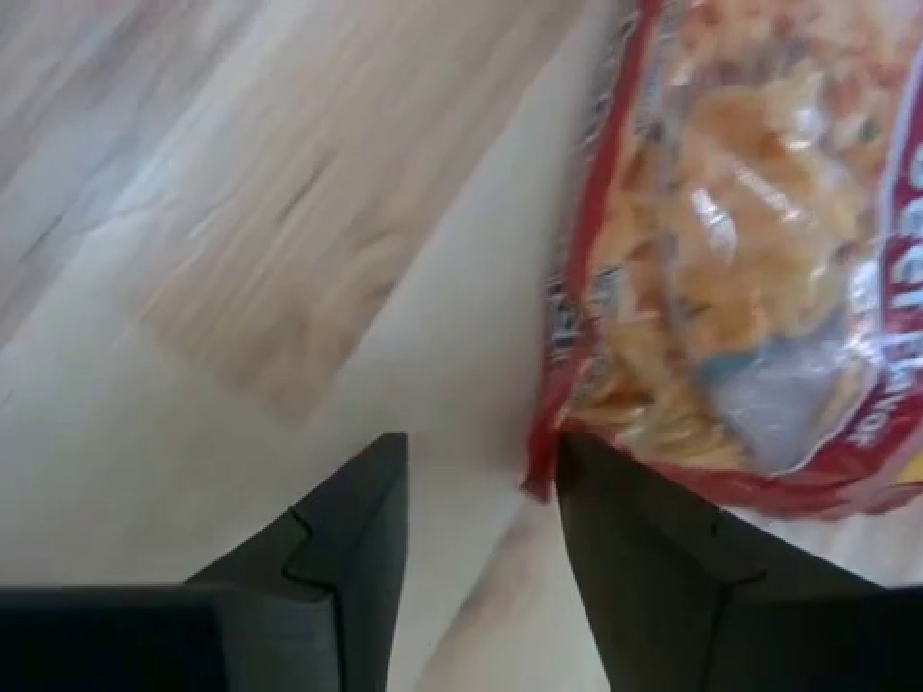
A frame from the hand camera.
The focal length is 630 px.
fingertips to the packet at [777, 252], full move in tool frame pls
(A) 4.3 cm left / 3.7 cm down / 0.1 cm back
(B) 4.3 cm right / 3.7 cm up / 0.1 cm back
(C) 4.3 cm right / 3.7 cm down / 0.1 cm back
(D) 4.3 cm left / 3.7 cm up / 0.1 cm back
B
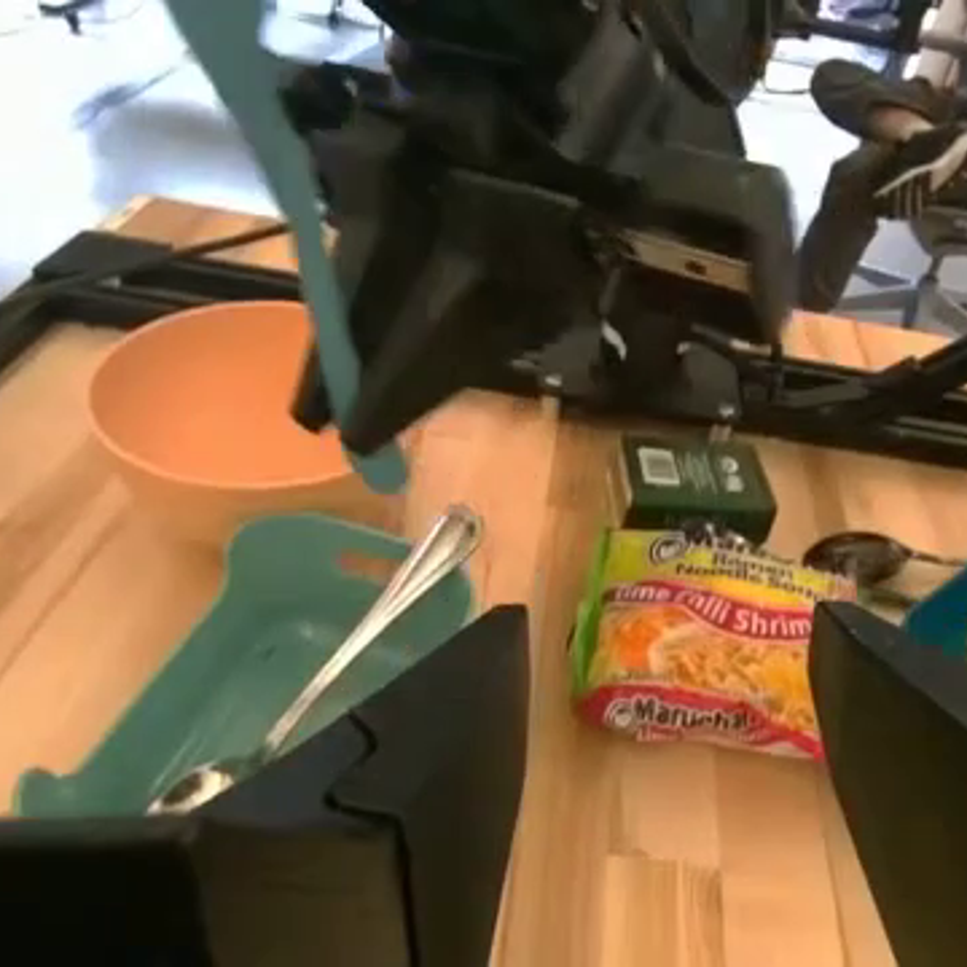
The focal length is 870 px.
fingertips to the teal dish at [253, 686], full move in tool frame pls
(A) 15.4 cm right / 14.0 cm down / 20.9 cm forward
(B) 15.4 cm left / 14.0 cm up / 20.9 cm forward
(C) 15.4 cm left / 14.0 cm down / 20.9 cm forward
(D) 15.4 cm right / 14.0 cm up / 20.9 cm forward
C
